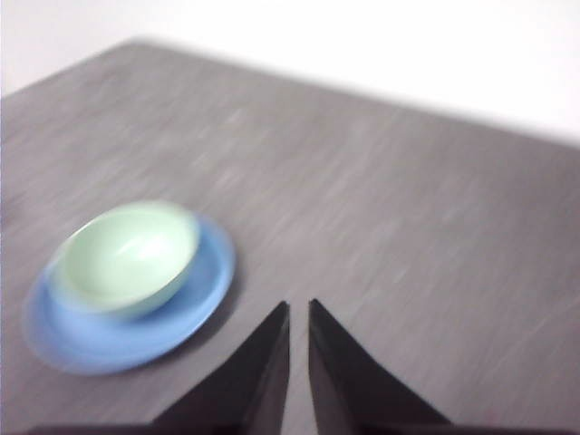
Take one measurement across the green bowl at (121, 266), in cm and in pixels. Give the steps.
Actual size ≈ 13.5 cm
Edge pixels: (61, 246), (188, 268)
Size in pixels = √((188 − 61)² + (268 − 246)²) = 129 px
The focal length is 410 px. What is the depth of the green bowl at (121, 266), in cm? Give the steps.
Distance = focal length × actual size ÷ size in pixels = 410 × 13.5 ÷ 129 = 42.9 cm
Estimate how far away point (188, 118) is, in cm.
72.9
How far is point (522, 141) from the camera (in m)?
0.684
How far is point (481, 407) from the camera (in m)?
0.368
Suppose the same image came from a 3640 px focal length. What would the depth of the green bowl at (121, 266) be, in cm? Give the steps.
Distance = focal length × actual size ÷ size in pixels = 3640 × 13.5 ÷ 129 = 380.9 cm
